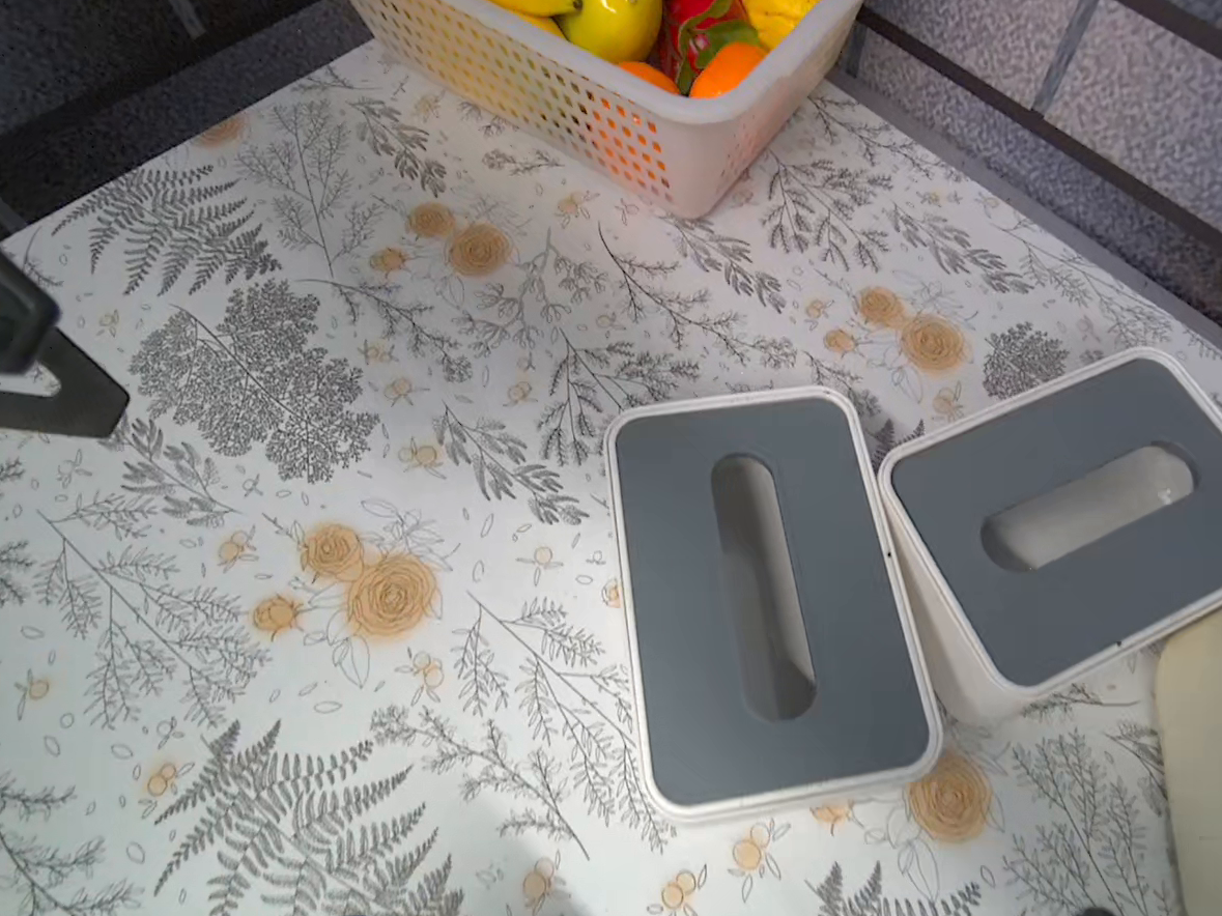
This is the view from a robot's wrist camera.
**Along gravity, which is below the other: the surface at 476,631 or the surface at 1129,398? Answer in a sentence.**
The surface at 476,631 is lower.

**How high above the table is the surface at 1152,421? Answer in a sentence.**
Its height is 2.2 inches.

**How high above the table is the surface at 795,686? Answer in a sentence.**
Its height is 2.0 inches.

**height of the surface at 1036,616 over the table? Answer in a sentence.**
It's 2.3 inches up.

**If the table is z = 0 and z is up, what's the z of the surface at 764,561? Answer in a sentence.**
Its height is 1.9 inches.

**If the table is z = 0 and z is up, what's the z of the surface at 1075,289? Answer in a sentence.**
Its height is 0.0 inches.

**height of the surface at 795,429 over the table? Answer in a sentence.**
Its height is 2.2 inches.

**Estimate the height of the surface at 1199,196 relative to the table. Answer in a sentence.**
Its height is 1.5 inches.

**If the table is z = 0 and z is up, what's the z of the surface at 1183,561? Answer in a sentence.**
Its height is 2.3 inches.

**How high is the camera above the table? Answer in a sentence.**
The camera is at 13.5 inches.

